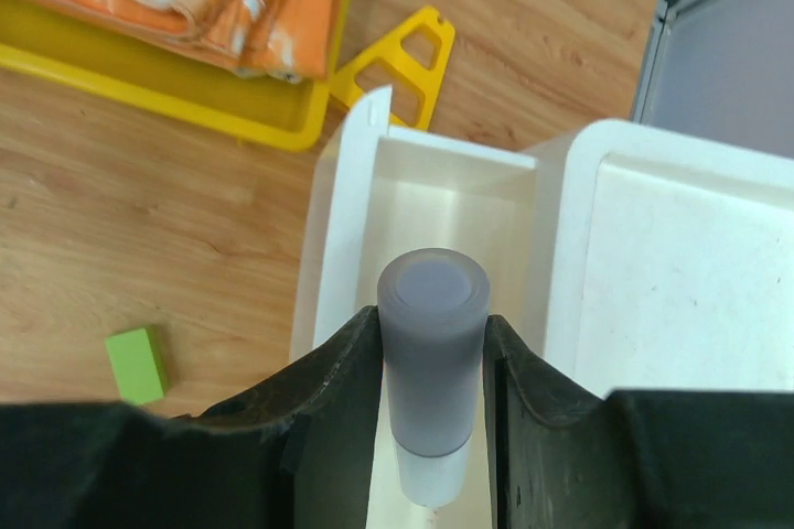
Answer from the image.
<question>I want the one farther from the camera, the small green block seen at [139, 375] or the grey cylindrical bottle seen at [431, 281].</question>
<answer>The small green block.</answer>
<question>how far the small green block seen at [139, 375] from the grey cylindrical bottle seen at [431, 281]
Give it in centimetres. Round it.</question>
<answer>29 centimetres.</answer>
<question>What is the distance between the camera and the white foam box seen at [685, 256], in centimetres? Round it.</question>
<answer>23 centimetres.</answer>
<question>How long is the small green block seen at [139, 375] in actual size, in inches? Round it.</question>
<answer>2 inches.</answer>
